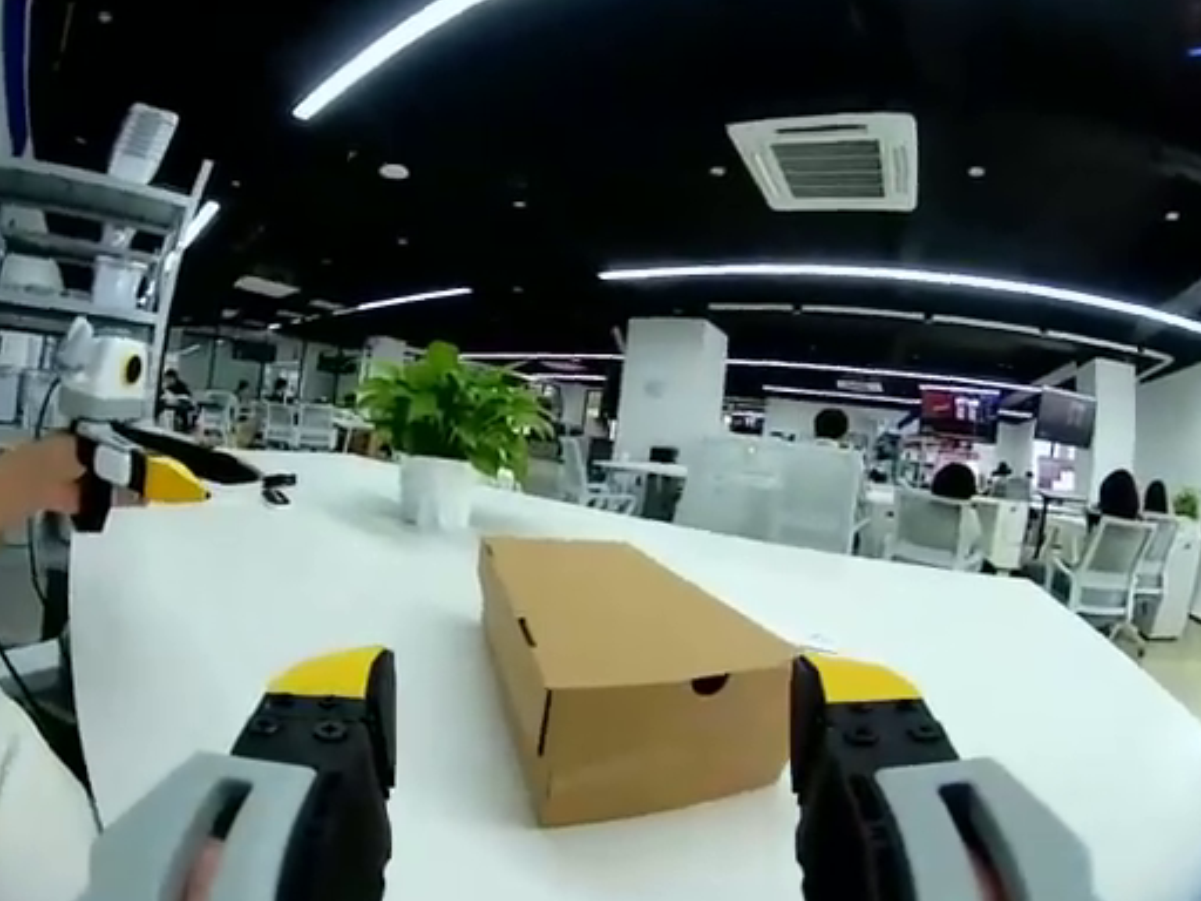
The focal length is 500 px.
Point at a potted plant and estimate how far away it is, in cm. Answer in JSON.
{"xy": [456, 416], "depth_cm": 82.7}
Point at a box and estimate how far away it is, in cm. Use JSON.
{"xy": [643, 691], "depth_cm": 20.5}
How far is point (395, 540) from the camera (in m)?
0.735
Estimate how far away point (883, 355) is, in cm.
464.0
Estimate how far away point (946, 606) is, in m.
0.575
